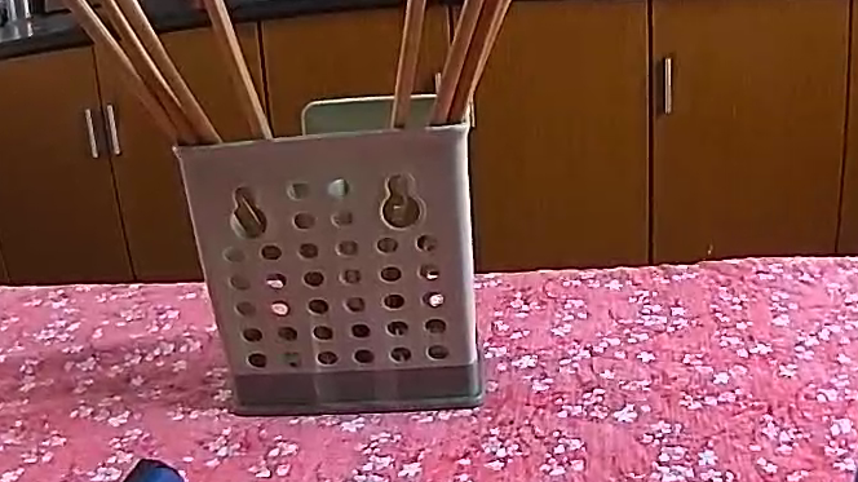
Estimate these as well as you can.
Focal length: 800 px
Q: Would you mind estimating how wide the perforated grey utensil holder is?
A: About 12.3 cm, judging by the image.
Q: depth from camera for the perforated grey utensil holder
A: Roughly 34.3 cm.
